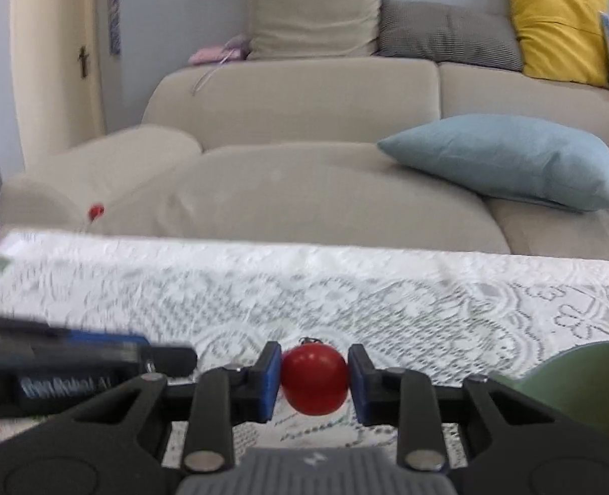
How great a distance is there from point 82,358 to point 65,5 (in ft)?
9.982

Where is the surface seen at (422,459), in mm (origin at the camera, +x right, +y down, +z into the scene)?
(19, 35, 53)

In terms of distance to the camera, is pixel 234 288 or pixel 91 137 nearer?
pixel 234 288

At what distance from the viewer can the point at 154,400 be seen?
77 mm

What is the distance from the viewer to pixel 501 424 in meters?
0.062

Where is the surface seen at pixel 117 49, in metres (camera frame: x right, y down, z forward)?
(-1.393, -1.478, 2.269)

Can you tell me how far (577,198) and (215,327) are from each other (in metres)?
0.566

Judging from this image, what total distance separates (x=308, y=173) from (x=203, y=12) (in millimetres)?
1009

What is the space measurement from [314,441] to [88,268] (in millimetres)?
376

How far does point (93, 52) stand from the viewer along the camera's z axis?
2.297m

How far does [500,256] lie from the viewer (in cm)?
41.6

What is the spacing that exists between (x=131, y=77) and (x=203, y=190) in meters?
1.080

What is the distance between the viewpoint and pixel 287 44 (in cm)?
111.9

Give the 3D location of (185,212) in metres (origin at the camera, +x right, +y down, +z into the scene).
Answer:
(-0.193, -0.057, 0.590)

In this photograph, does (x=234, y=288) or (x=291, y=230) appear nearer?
(x=234, y=288)

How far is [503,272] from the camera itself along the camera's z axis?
38.0 centimetres

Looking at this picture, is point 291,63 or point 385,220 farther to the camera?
point 291,63

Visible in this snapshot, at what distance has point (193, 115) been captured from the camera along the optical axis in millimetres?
1167

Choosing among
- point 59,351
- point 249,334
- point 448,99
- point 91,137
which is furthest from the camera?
point 91,137

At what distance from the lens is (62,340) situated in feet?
0.543

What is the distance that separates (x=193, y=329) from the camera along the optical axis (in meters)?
0.319

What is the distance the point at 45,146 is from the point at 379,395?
272.5 cm

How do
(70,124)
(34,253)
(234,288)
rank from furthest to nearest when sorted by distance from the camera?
(70,124) → (34,253) → (234,288)
